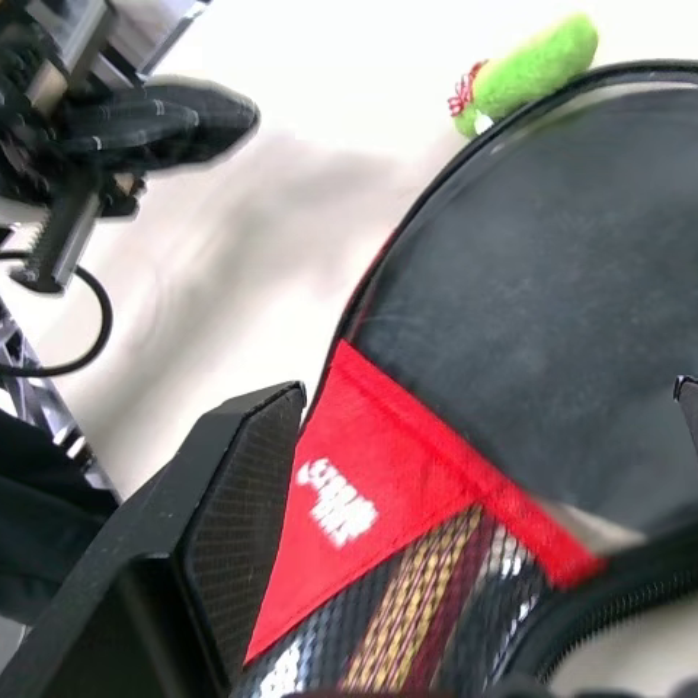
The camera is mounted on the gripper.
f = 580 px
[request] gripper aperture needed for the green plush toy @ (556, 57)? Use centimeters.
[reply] Something like 2.0 cm.
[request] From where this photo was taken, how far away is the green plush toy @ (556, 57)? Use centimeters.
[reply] About 21.8 cm from the camera.
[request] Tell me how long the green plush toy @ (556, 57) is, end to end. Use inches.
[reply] 2.7 in or so.
